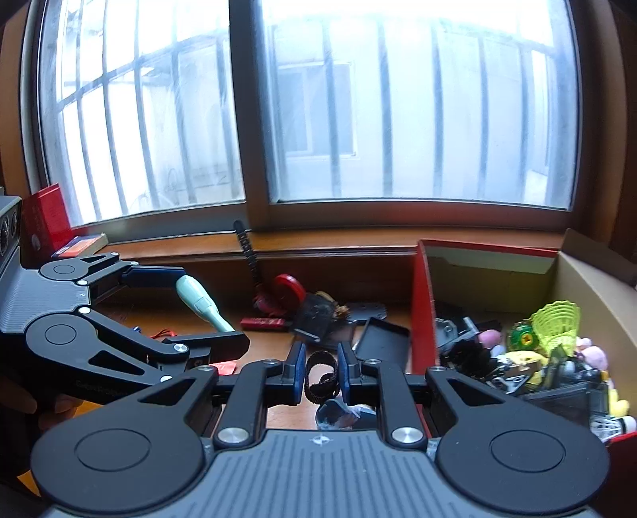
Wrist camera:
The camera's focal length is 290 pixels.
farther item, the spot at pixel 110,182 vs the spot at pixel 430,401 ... The spot at pixel 110,182.
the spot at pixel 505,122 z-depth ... 53.1 centimeters.
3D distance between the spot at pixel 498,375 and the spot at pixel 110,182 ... 93.6 centimeters.
